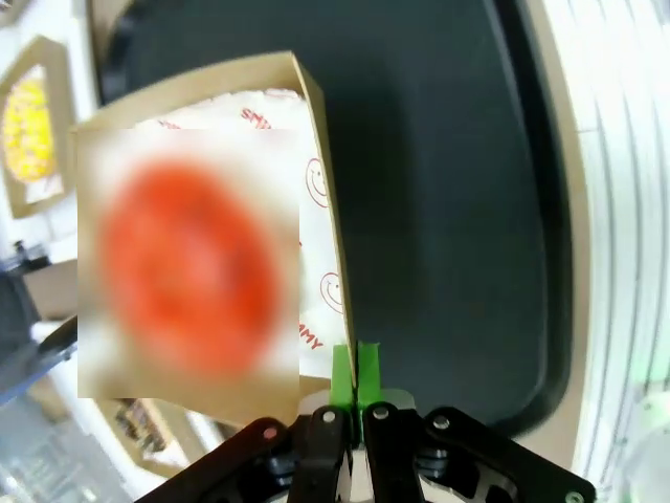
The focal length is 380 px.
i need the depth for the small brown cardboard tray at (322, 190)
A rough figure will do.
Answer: 13 cm
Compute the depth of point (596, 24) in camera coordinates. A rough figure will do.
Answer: 22 cm
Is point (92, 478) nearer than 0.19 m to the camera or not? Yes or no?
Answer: No
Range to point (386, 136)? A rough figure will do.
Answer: 19 cm
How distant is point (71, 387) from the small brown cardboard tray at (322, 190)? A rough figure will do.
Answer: 50 cm
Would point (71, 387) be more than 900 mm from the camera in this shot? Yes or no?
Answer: No
